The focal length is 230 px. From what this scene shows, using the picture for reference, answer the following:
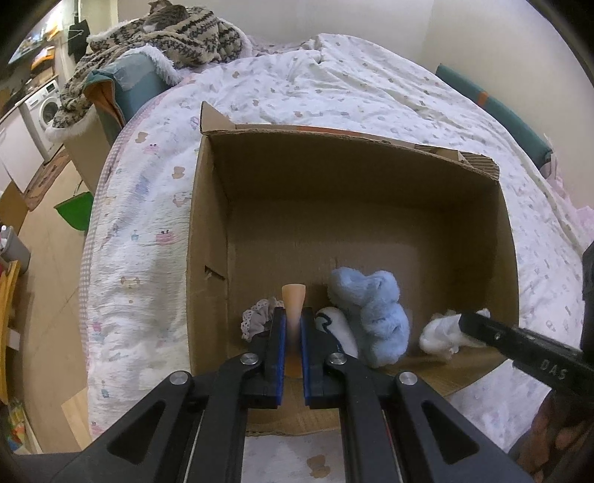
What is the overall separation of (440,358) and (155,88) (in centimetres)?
71.7

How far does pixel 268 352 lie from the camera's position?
0.083 metres

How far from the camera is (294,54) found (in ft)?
2.369

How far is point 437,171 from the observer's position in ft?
0.560

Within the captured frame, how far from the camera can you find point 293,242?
22.5 centimetres

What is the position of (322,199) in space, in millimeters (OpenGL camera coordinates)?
(27, 44, -236)

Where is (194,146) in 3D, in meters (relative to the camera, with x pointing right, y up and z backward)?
(-0.173, 0.164, -0.341)

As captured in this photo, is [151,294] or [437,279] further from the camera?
[437,279]

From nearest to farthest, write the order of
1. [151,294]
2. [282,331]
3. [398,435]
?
[398,435], [282,331], [151,294]

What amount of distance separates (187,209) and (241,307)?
0.146m

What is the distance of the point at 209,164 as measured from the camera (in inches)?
5.30

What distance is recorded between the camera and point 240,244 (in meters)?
0.218

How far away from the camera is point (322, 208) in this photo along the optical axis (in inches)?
9.37

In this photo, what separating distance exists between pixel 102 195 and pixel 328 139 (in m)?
0.330

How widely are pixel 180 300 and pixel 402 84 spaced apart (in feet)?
3.853

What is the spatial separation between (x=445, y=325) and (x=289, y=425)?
14.8 centimetres

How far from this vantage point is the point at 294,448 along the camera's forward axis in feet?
0.468

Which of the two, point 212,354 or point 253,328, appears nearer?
point 212,354

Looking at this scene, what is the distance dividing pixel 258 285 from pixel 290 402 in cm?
11.0

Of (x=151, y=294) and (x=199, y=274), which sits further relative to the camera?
(x=151, y=294)

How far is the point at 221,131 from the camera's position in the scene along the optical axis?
130mm

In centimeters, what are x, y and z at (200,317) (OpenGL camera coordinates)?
(-5.4, -4.2, -11.6)

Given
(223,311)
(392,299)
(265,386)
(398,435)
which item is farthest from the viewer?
(223,311)
